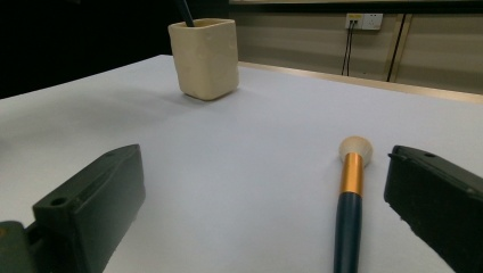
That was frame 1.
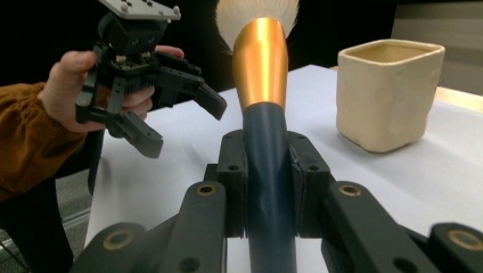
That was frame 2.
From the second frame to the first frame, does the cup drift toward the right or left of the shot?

left

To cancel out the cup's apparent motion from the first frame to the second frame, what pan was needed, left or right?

right

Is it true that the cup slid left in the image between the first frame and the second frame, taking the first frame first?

no

